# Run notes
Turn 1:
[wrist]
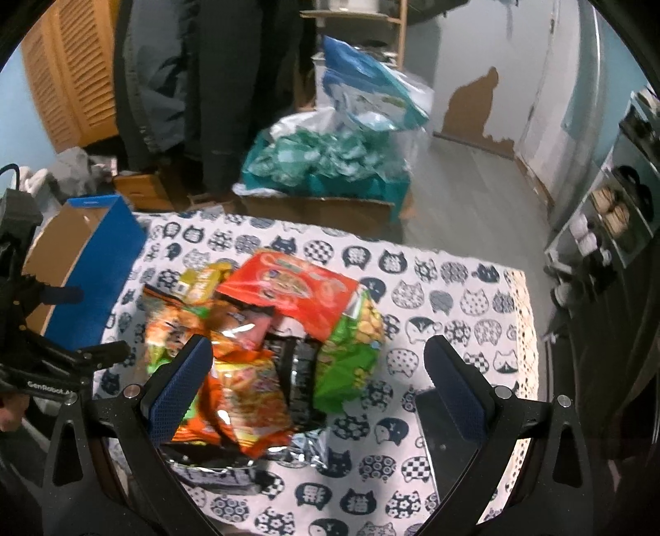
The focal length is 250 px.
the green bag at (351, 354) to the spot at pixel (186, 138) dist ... 67.6 cm
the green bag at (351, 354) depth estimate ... 23.2 cm
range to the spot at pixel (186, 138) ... 56.5 cm
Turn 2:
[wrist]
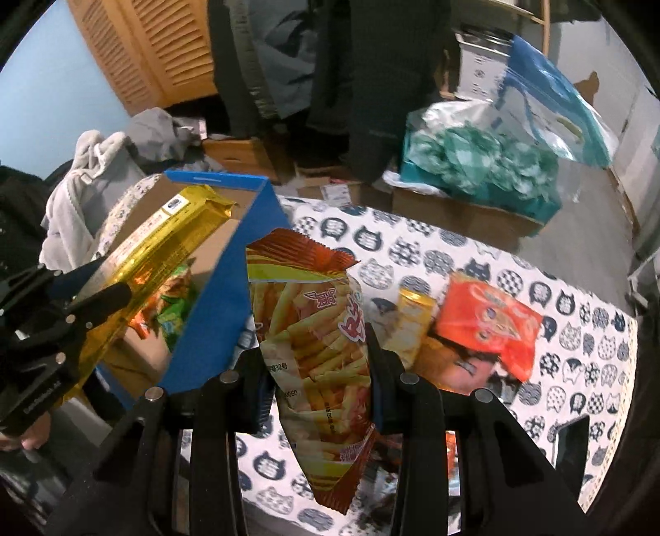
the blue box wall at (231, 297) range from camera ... 26.9 cm
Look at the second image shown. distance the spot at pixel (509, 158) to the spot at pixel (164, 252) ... 47.9 cm
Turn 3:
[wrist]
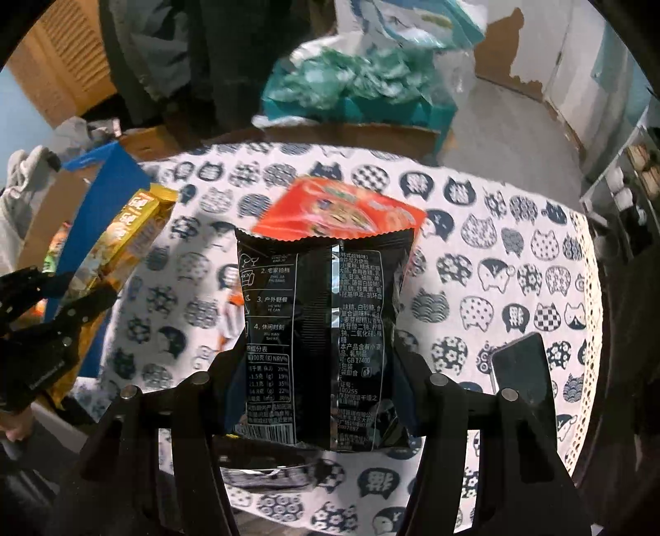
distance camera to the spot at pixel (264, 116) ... 42.7 cm
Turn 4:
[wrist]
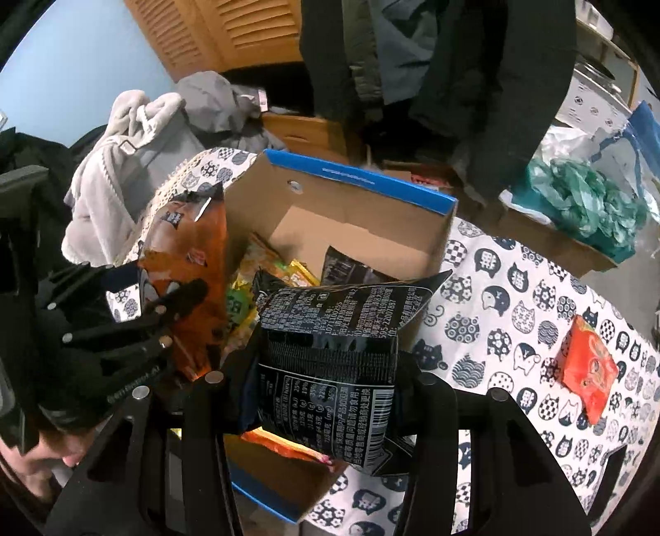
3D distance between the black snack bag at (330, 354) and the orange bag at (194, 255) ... 11.7 cm
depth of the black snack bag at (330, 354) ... 8.6 cm
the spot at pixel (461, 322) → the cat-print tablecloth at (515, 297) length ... 8.0 cm
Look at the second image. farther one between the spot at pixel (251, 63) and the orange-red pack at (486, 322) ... the spot at pixel (251, 63)
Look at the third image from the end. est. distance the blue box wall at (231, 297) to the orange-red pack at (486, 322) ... 27.9 cm
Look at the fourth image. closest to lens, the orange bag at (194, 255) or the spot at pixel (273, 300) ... the spot at pixel (273, 300)
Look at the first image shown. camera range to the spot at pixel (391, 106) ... 35.2 cm
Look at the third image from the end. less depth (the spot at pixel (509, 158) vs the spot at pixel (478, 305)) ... the spot at pixel (478, 305)
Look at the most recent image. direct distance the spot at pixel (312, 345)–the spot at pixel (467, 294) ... 24.0 cm
